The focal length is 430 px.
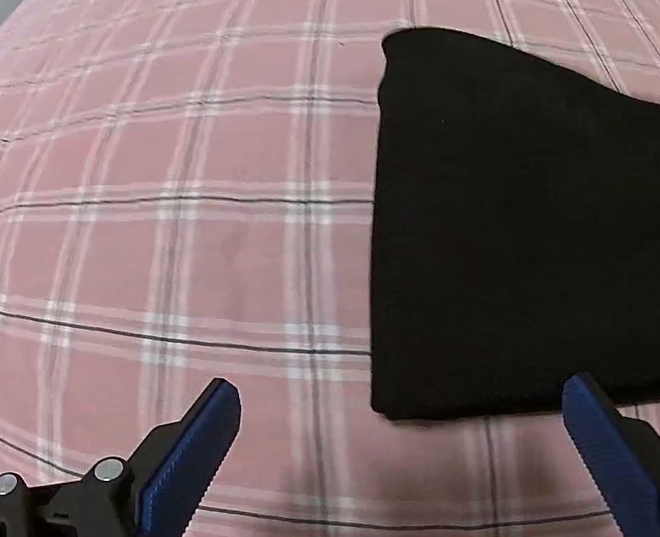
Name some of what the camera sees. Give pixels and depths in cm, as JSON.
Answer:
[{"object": "pink plaid bed", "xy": [159, 140], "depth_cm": 25.9}, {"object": "black pants", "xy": [568, 237], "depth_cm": 19.7}]

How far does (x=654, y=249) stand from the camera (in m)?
0.188

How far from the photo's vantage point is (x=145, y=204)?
0.239 m

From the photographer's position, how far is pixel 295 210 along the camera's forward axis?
0.226 meters

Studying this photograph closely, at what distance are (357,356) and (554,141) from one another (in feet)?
0.548

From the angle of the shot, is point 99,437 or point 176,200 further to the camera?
point 176,200

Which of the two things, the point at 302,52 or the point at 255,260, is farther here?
the point at 302,52

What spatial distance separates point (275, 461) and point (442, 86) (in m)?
0.230

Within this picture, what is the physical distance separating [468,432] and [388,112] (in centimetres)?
18.3

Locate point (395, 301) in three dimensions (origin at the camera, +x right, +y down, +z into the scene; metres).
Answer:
(0.030, 0.015, 0.196)

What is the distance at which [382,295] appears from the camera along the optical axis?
19.8 centimetres

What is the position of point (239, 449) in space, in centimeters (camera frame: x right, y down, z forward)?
(-4.3, 8.1, 17.9)

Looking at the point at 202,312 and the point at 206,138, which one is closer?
the point at 202,312

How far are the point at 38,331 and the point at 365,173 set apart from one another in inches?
8.55

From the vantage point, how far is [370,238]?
0.214 meters

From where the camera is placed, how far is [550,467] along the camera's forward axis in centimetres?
15.7

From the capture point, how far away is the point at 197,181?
0.241m

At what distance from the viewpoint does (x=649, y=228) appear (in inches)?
7.58
